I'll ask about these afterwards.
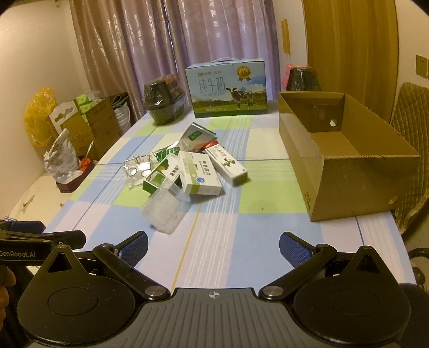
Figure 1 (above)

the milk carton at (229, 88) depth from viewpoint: 0.64 m
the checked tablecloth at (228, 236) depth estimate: 0.32 m
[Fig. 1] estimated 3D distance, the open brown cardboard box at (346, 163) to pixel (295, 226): 0.14 m
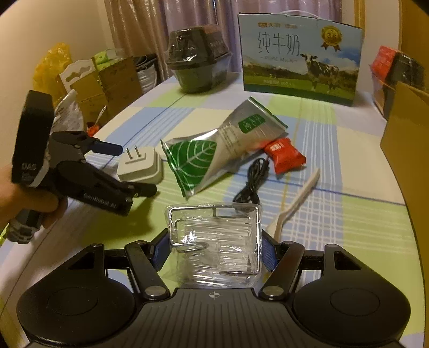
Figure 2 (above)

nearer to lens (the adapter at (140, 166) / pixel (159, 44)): The adapter at (140, 166)
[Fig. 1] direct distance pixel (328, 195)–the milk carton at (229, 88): 0.52 m
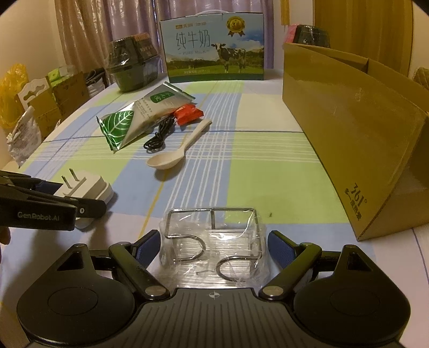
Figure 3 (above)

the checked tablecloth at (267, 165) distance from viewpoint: 0.24 m
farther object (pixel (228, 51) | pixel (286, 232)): Pixel (228, 51)
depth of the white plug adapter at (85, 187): 0.18 m
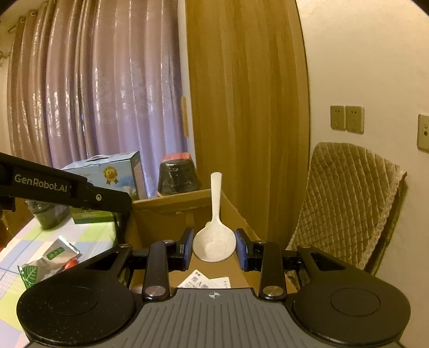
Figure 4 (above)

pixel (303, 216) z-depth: 0.79 m
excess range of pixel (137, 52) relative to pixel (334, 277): 1.17 m
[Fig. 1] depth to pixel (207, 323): 0.04 m
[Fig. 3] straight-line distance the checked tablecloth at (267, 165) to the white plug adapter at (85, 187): 0.21 m
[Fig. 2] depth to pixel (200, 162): 0.24 m
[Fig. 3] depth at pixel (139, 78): 0.51 m
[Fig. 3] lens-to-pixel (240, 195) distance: 0.21 m
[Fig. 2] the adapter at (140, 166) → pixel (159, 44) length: 1.46 m
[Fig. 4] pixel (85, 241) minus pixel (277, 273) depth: 0.43 m
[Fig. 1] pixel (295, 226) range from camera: 0.31 m
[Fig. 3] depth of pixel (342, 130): 0.17 m
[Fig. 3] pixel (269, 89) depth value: 0.44 m
